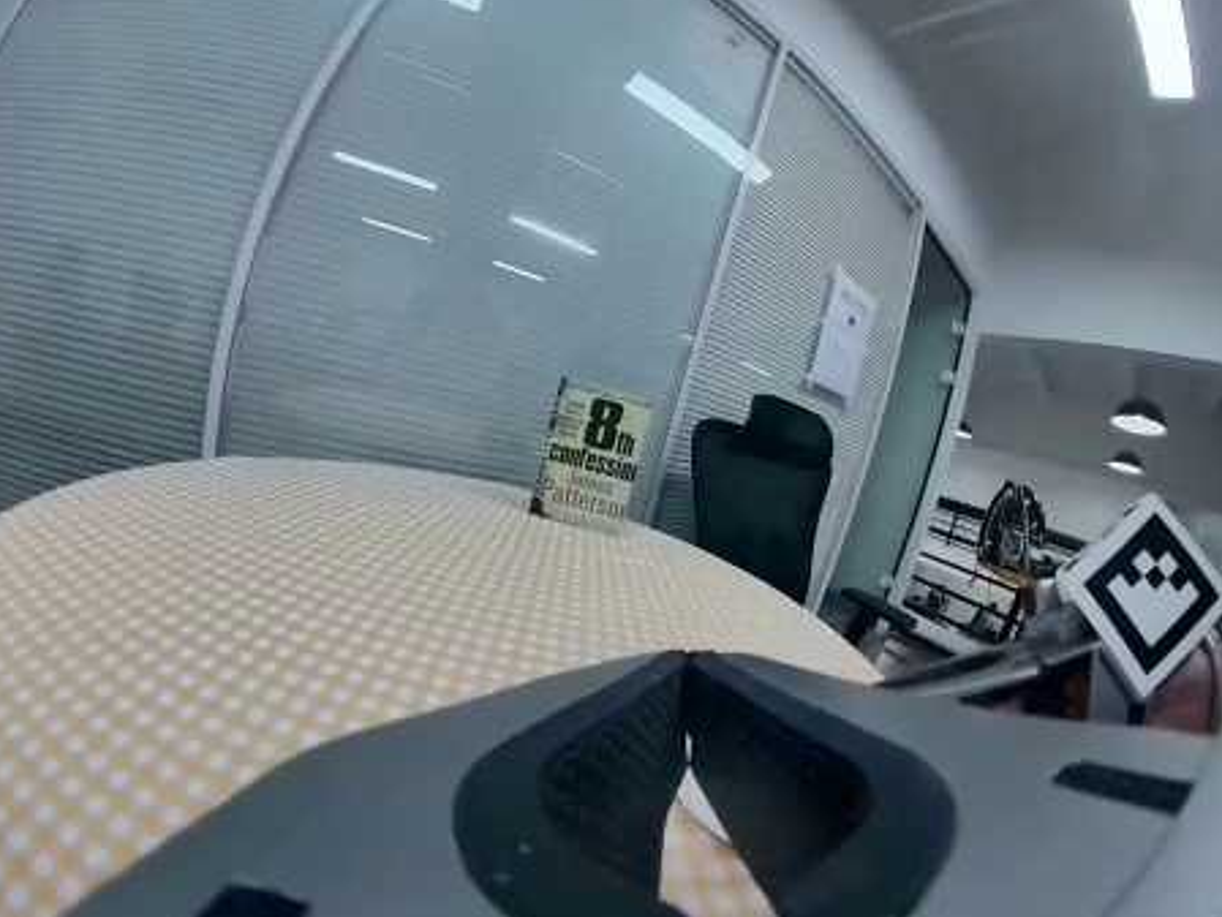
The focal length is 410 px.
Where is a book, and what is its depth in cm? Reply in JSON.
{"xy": [600, 461], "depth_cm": 70.3}
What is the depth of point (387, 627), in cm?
29.1
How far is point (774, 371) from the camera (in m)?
1.368
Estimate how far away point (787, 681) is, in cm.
8.7
